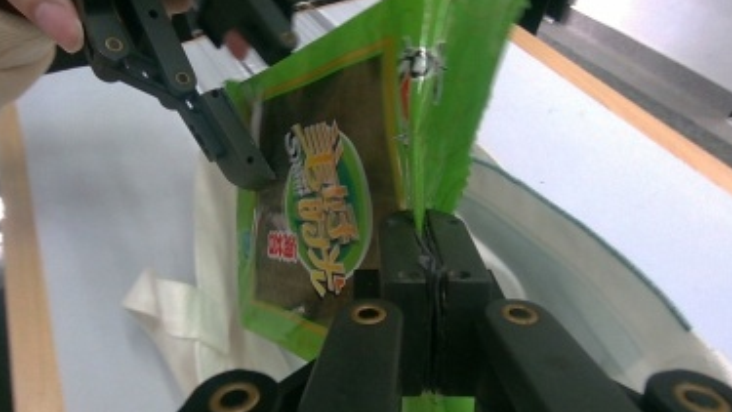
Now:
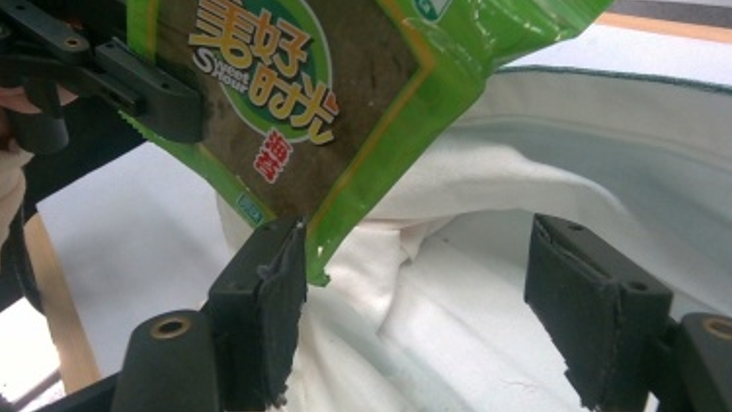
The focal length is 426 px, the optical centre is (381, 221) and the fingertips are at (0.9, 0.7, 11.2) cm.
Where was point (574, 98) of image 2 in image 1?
[520, 207]
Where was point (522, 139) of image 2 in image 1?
[475, 214]
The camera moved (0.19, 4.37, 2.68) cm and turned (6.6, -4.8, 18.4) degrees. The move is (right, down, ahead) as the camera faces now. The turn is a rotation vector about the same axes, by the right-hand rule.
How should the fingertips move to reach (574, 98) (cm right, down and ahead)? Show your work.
In image 1: (520, 207)
Lens distortion: small
Without the rotation = (520, 207) rotated by (-6.6, 4.8, -18.4) degrees = (556, 205)
Parallax in y = 205 - 98 = 107 px
Pixels from centre = 205 - 221 = -16 px
Depth = (focal length × move down - pixels from centre × move ahead) / parallax = (426 × 4.37 - (-16) × 2.68) / 107 = (1861.62 - (-42.88)) / 107 = 1904.5 / 107 = 17.8 cm
Right of the camera = (x - centre x) × depth / focal length = (574 - 381) × 17.8 / 426 = 8.1 cm
Down from the camera = (y - centre y) × depth / focal length = (98 - 221) × 17.8 / 426 = -5.1 cm
Offset = (right, down, depth) - fingertips = (8.1, -5.1, 17.8) - (0.9, 0.7, 11.2) = (7.2, -5.8, 6.6) cm
If I closed now, would that point be between the fingertips? no
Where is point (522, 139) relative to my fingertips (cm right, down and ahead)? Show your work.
In image 1: (475, 214)
Lens distortion: small
Without the rotation = (475, 214) rotated by (-6.6, 4.8, -18.4) degrees = (513, 227)
Parallax in y = 227 - 139 = 88 px
Pixels from centre = 227 - 221 = 6 px
Depth = (focal length × move down - pixels from centre × move ahead) / parallax = (426 × 4.37 - 6 × 2.68) / 88 = (1861.62 - 16.08) / 88 = 1845.54 / 88 = 21.0 cm
Right of the camera = (x - centre x) × depth / focal length = (522 - 381) × 21.0 / 426 = 7.0 cm
Down from the camera = (y - centre y) × depth / focal length = (139 - 221) × 21.0 / 426 = -4.0 cm
Offset = (right, down, depth) - fingertips = (7.0, -4.0, 21.0) - (0.9, 0.7, 11.2) = (6.1, -4.7, 9.8) cm
If I closed now, would that point be between the fingertips? no
